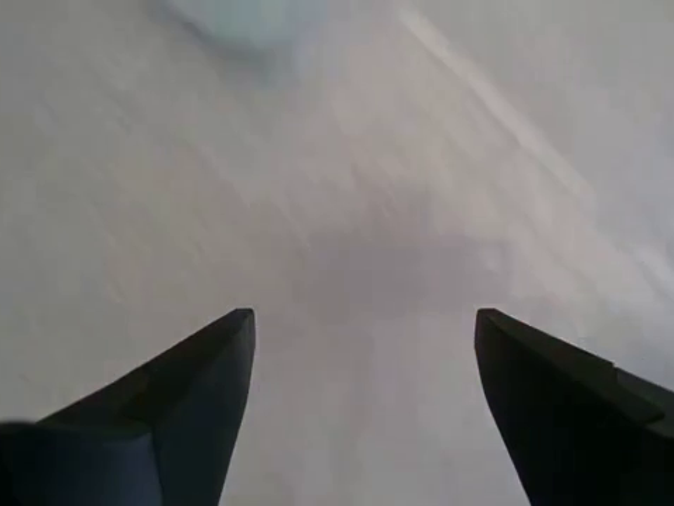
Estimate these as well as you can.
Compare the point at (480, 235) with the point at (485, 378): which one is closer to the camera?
the point at (485, 378)
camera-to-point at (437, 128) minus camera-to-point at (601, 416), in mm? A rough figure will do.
134 mm
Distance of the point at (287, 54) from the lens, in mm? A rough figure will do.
207 mm
